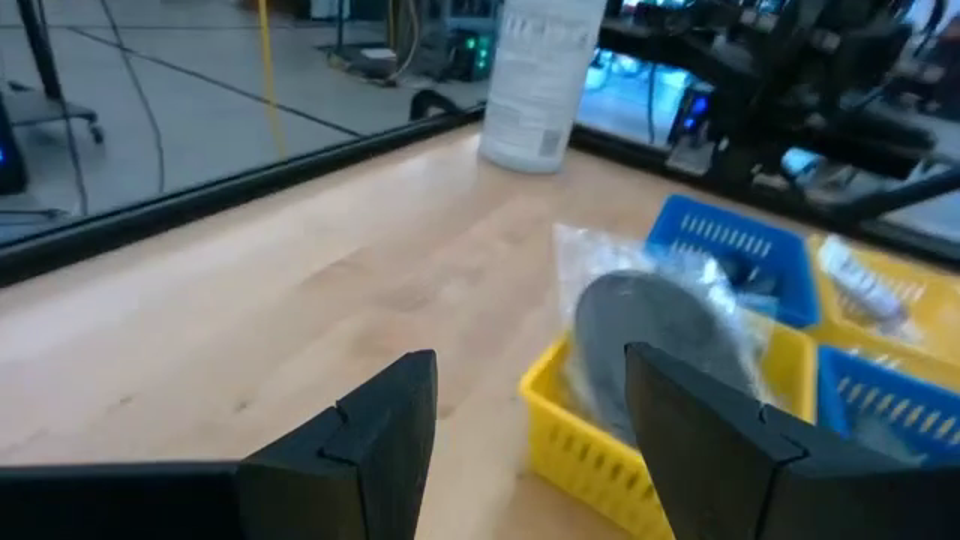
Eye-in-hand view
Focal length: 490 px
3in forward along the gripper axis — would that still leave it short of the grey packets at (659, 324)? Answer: yes
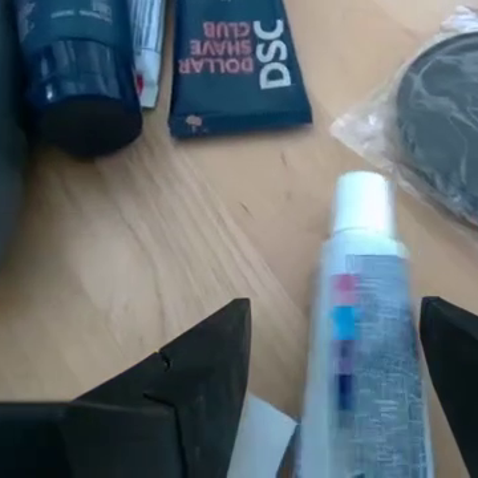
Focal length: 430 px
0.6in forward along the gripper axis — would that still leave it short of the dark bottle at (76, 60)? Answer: yes
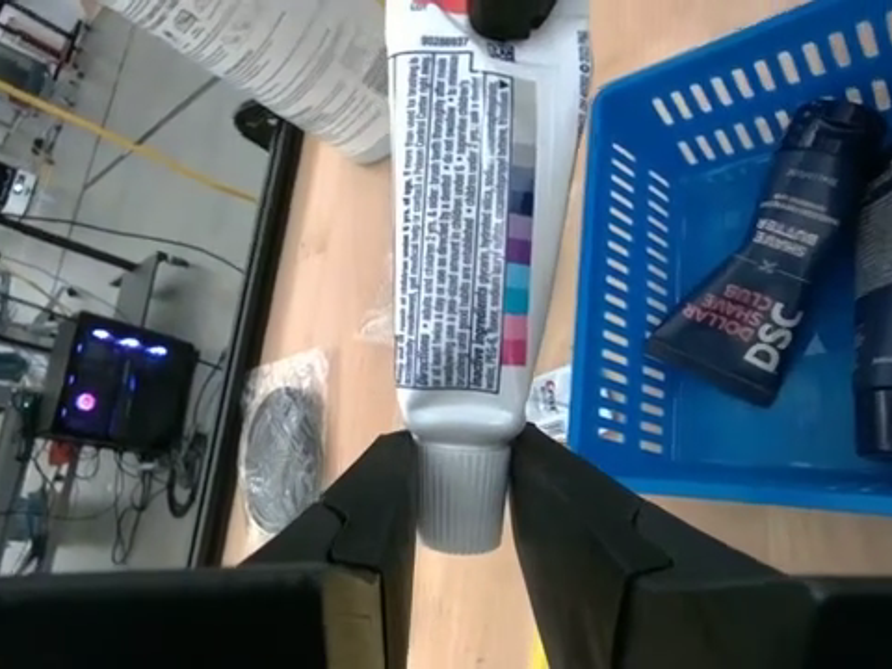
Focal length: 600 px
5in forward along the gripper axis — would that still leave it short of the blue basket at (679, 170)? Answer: yes
